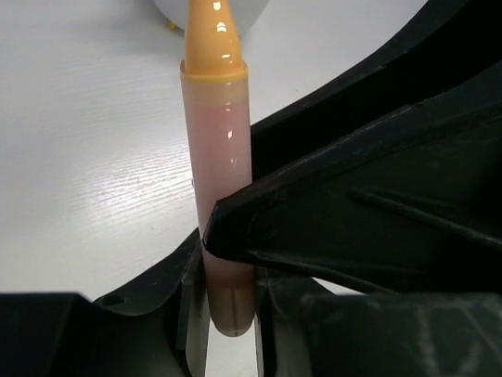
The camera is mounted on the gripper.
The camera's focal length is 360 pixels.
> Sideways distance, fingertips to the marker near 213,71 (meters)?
left: 0.001 metres
